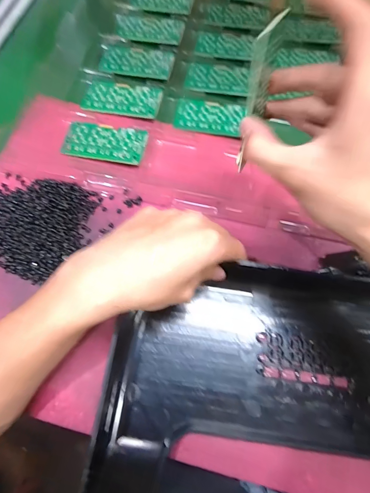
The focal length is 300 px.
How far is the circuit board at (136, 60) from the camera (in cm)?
39.7
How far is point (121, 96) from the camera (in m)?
0.37
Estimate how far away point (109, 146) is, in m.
0.34
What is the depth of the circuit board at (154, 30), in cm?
42.3
